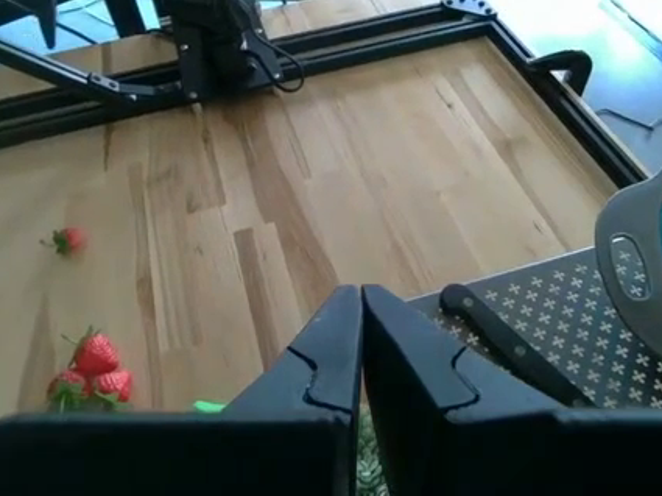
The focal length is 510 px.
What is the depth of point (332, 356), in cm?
7.1
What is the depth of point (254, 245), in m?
0.52
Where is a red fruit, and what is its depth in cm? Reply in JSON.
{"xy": [112, 384], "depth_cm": 41.3}
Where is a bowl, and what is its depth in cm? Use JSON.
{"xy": [639, 220], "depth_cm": 25.0}
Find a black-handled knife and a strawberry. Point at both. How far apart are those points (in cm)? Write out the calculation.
Black-handled knife: pixel (461, 306), depth ≈ 30.3 cm
Strawberry: pixel (95, 354), depth ≈ 42.7 cm
Gap across the image ≈ 28.4 cm
Depth gap = 42.7 − 30.3 = 12.4 cm
Distance = √(gap across the image² + depth gap²) = √(28.4² + 12.4²) = 31.0 cm
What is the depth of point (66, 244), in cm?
51.8
